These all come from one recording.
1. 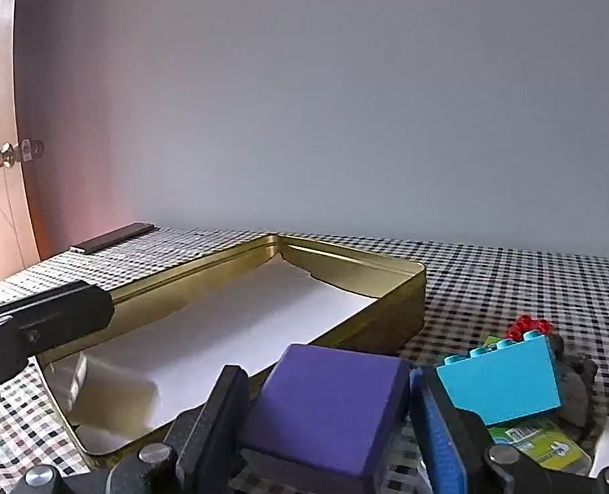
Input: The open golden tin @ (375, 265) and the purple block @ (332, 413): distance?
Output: 277 millimetres
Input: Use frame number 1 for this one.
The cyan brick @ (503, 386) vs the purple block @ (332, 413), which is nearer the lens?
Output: the purple block
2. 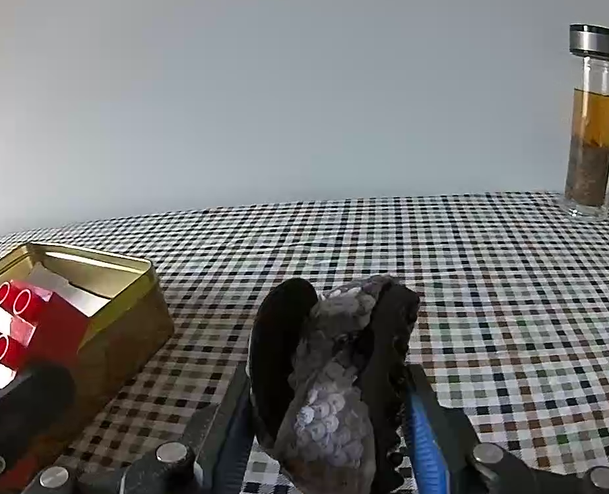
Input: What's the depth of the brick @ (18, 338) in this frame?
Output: 96 millimetres
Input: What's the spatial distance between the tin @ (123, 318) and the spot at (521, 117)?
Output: 447 millimetres
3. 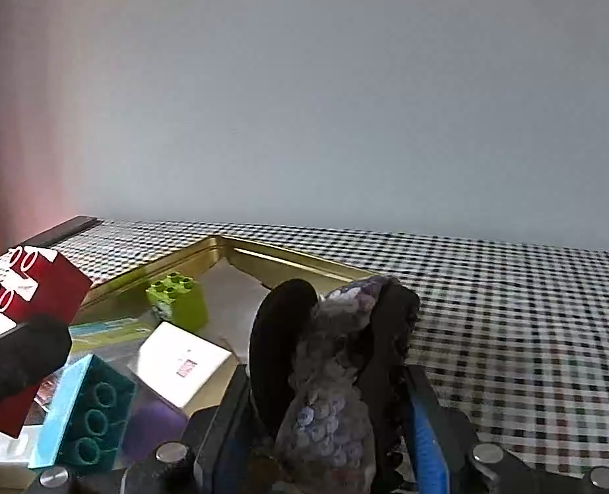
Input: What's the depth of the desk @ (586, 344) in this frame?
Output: 246 millimetres
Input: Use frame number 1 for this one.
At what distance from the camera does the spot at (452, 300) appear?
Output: 371 millimetres
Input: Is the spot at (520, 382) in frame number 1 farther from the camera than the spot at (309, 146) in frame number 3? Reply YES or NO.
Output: NO
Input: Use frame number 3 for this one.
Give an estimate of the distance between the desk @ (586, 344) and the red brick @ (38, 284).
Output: 334 millimetres
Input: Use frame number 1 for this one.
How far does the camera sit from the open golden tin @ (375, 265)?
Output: 364 millimetres
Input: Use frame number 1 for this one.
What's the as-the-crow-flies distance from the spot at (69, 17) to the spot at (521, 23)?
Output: 988 millimetres
